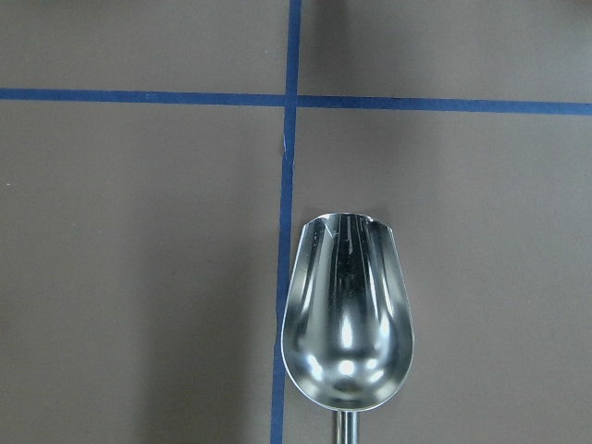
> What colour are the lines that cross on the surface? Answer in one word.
Blue
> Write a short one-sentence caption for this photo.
A shiny metal scoop lies on a flat surface marked with crossing lines.
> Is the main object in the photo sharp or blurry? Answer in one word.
Sharp
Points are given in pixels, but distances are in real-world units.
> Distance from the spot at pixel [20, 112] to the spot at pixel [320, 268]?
12 inches
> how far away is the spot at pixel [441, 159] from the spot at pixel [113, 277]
12 inches
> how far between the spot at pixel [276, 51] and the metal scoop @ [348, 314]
9 inches
